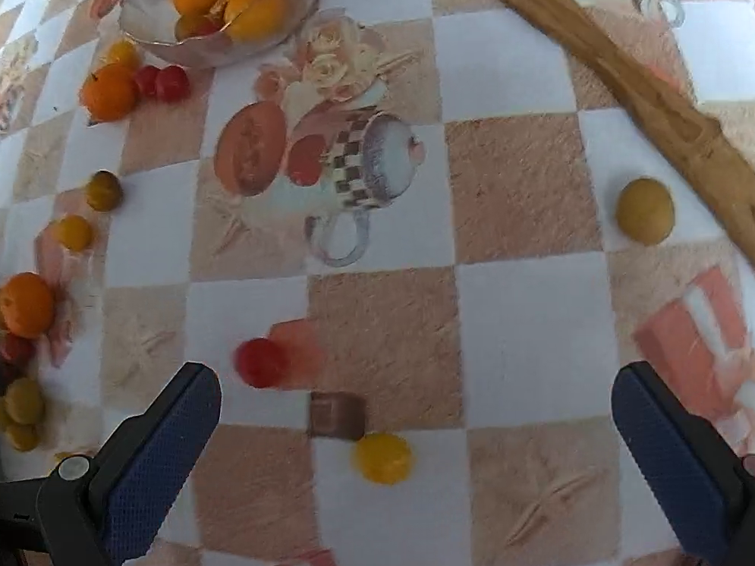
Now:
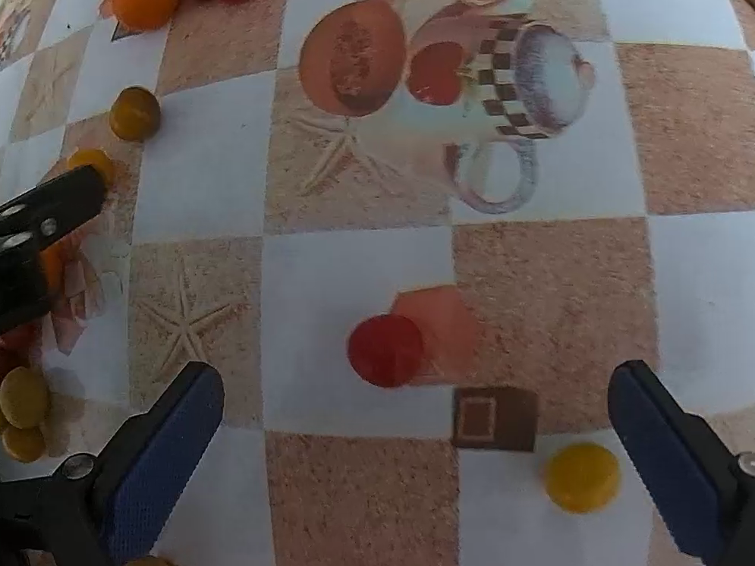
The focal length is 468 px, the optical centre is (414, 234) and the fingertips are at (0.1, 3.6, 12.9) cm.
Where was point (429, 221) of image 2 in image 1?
[293, 273]
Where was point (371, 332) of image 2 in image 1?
[251, 352]
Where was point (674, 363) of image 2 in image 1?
[477, 382]
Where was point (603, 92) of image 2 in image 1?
[430, 166]
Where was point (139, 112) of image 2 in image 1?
[107, 190]
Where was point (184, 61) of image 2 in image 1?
[138, 149]
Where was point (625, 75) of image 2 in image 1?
[450, 150]
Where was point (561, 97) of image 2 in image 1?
[394, 174]
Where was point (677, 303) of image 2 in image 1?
[480, 334]
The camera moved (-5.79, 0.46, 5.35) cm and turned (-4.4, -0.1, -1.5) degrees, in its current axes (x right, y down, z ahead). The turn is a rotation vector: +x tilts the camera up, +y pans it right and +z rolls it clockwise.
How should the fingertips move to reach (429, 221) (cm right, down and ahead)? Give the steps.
Same point in image 1: (293, 273)
Lens distortion: small
Without the rotation = (293, 273) rotated by (4.4, 0.1, 1.5) degrees = (294, 234)
Disparity in x = 294 − 429 = -135 px
Pixels from centre = 294 − 414 = -120 px
Depth = (focal length × move right − pixels from centre × move ahead) / disparity = (468 × (-5.79) − (-120) × 5.35) / (-135) = (-2709.72 − (-642)) / (-135) = -2067.72 / (-135) = 15.3 cm
Right of the camera = (x − centre x) × depth / focal length = (429 − 414) × 15.3 / 468 = 0.5 cm
Down from the camera = (y − centre y) × depth / focal length = (221 − 234) × 15.3 / 468 = -0.4 cm
Offset = (right, down, depth) − fingertips = (0.5, -0.4, 15.3) − (0.1, 3.6, 12.9) = (0.4, -4.0, 2.4) cm
Between the fingers? no
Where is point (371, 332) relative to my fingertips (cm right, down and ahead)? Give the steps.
Same point in image 1: (251, 352)
Lens distortion: too large to triangulate
Depth ≈ 14.0 cm
Right of the camera = (x − centre x) × depth / focal length = (371 − 414) × 14.0 / 468 = -1.3 cm
Down from the camera = (y − centre y) × depth / focal length = (332 − 234) × 14.0 / 468 = 2.9 cm
Offset = (right, down, depth) − fingertips = (-1.3, 2.9, 14.0) − (0.1, 3.6, 12.9) = (-1.4, -0.7, 1.1) cm
Between the fingers? maybe
